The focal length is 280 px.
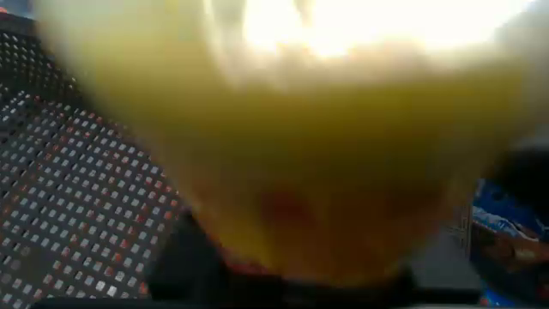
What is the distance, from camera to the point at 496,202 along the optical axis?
426mm

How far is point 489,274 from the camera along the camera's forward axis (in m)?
0.43

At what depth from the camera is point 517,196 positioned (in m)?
0.42

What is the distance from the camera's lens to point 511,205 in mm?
416

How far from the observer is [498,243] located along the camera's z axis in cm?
41.4

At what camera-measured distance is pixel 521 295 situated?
1.363ft

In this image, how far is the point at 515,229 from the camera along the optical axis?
40.2 cm

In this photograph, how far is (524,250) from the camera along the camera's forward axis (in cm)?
40.2
